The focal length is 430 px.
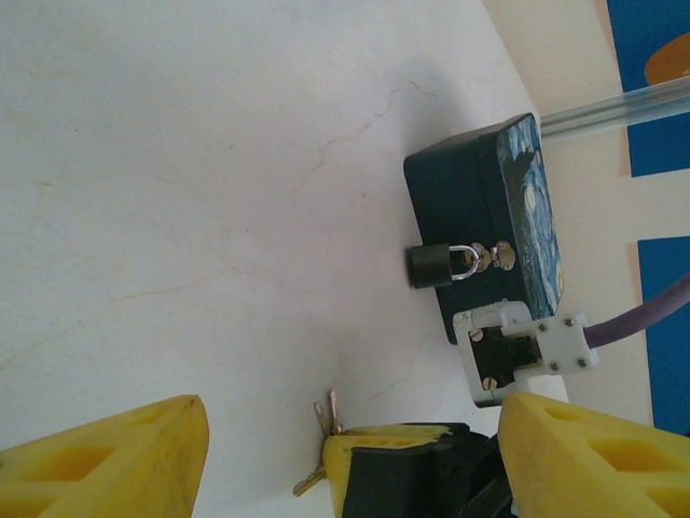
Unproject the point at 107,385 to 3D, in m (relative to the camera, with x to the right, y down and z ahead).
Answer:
(-0.083, 0.044, 0.146)

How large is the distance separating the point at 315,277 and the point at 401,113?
0.560ft

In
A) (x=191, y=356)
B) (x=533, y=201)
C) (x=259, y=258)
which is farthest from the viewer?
(x=533, y=201)

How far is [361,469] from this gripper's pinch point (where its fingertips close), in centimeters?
11.6

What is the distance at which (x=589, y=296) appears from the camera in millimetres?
696

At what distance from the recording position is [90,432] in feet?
0.244

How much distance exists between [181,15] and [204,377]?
0.511 feet

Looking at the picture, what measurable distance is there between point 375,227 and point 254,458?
16.2 centimetres

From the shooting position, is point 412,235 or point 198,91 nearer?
point 198,91

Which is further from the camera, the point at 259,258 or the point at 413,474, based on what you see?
the point at 259,258

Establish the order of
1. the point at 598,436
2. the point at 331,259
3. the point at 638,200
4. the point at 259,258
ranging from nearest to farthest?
the point at 598,436, the point at 259,258, the point at 331,259, the point at 638,200

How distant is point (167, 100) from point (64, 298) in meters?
0.088

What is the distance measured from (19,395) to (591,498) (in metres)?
0.149

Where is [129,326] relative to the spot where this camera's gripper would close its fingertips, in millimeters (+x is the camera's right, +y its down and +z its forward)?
(-80, -10, 61)

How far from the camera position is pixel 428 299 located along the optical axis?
13.61 inches

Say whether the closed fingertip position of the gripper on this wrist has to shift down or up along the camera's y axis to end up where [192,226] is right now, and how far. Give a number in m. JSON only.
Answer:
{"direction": "up", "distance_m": 0.048}

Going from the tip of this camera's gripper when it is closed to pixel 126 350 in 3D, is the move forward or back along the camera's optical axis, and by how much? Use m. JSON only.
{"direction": "forward", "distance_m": 0.059}

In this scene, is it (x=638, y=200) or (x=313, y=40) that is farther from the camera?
(x=638, y=200)

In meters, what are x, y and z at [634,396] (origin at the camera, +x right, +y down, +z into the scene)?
(0.431, 0.206, 0.626)

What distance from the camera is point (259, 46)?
0.218m

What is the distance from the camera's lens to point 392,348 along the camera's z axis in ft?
0.969

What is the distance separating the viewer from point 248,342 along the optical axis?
196mm

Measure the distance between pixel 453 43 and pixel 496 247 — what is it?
0.257m

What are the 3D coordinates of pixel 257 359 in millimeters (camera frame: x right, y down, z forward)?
(-42, 48, 200)

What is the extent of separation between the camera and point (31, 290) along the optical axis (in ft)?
0.430

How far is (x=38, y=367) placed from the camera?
131 millimetres

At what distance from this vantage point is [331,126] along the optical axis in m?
0.262
